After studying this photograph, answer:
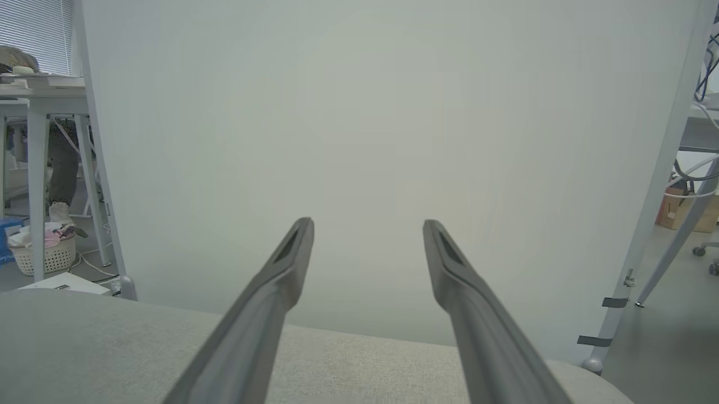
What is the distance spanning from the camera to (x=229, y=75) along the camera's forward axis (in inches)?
22.31

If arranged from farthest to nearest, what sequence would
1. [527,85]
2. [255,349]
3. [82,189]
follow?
[82,189]
[527,85]
[255,349]

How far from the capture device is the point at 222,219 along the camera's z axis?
2.131 ft

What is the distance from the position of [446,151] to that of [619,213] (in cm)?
32.1

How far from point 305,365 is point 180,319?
0.761 ft

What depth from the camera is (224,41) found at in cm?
55.3

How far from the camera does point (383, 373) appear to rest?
1.169 ft

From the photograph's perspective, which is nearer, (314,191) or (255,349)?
(255,349)

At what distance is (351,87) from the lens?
0.521m

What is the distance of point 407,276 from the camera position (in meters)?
0.583

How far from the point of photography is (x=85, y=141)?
1.216m

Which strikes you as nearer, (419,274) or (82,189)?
(419,274)

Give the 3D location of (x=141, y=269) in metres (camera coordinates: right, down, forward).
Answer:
(-0.597, 0.190, 0.753)

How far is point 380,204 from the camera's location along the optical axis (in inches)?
22.02

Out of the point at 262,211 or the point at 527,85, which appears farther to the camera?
the point at 262,211

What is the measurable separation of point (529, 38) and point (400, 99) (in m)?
0.229

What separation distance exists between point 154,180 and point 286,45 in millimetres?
460

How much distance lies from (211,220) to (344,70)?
0.458 meters

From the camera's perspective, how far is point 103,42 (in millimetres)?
615

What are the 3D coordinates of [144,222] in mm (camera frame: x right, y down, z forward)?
(-552, 55, 707)

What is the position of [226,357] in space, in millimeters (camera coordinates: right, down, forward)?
(-29, 34, 60)

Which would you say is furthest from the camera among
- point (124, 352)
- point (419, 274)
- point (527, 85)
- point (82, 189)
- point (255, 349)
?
point (82, 189)

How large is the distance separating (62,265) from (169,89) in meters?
1.265
